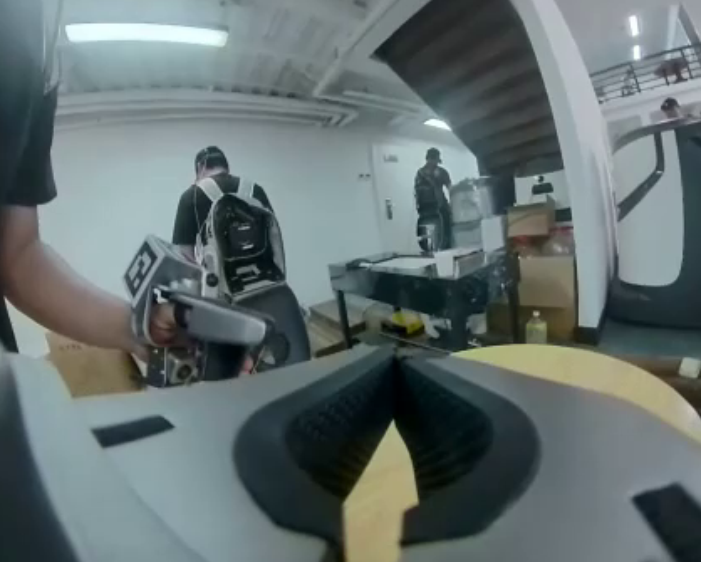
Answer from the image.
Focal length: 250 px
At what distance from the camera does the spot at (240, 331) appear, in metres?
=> The depth is 0.237 m.
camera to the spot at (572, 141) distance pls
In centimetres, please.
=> Maybe 86.9 cm.
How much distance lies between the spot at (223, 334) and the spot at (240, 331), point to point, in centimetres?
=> ~1.8 cm
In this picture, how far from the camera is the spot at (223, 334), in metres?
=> About 0.237 m from the camera.
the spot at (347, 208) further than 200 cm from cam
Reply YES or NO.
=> YES
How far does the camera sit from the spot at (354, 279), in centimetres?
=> It's about 143.0 cm away.
